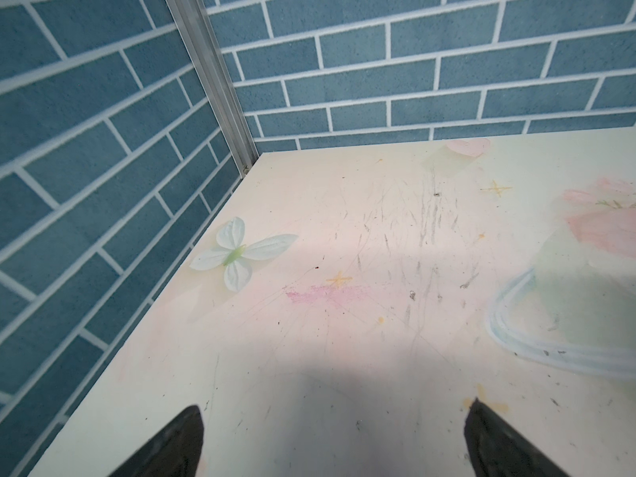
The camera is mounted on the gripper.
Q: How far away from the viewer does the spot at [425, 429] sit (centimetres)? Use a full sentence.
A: The estimated depth of the spot at [425, 429] from the camera is 14.7 centimetres.
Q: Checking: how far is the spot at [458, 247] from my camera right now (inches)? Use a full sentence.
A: The spot at [458, 247] has a depth from the camera of 9.4 inches.
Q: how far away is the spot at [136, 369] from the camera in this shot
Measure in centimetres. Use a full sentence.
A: Relative to the camera, the spot at [136, 369] sits at a depth of 22.2 centimetres.
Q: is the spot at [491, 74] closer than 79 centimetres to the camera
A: Yes
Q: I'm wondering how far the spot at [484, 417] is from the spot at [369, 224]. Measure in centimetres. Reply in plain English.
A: Straight-line distance, the spot at [369, 224] to the spot at [484, 417]: 21.8 centimetres.
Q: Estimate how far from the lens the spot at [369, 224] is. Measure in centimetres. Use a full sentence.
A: The distance from the camera to the spot at [369, 224] is 28.6 centimetres.
